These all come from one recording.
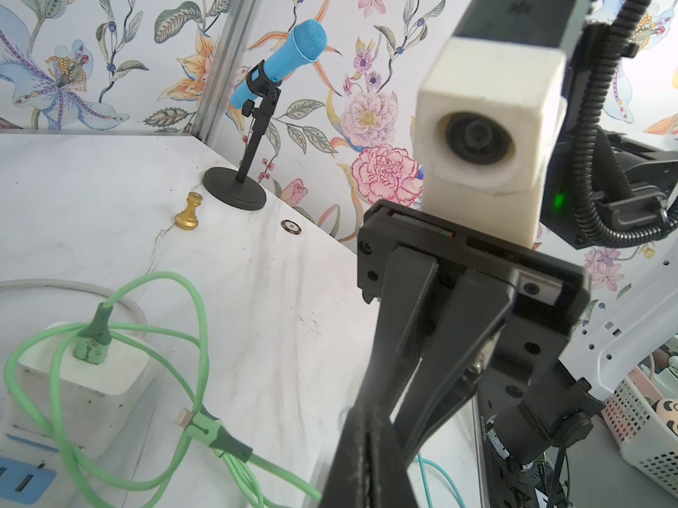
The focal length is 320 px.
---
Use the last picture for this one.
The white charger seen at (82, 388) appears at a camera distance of one hundred eighty-one millimetres.
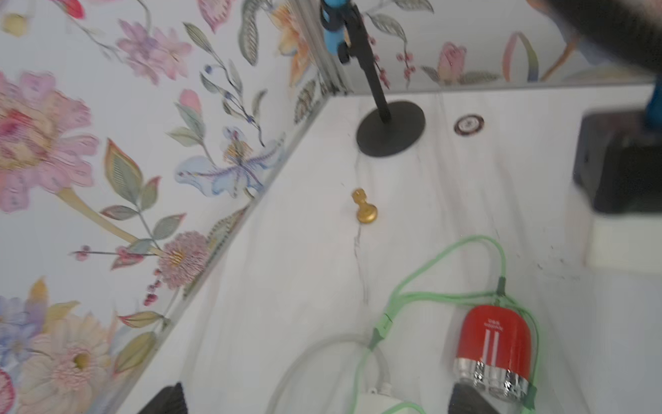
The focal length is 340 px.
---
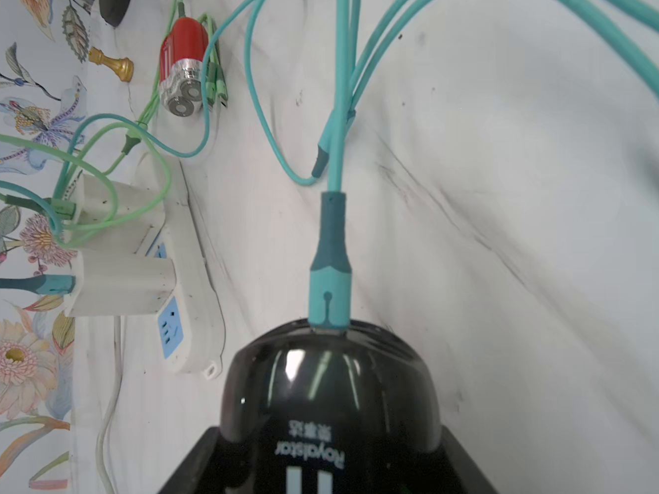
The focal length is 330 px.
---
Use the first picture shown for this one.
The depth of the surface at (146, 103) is six hundred twenty-nine millimetres.
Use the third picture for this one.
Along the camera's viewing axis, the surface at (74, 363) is four hundred ninety-seven millimetres out.
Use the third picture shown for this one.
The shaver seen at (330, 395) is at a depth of sixty-eight millimetres.
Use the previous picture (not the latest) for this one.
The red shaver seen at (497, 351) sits two hundred eighty-six millimetres from the camera.
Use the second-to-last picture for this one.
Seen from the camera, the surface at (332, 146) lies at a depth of six hundred one millimetres.
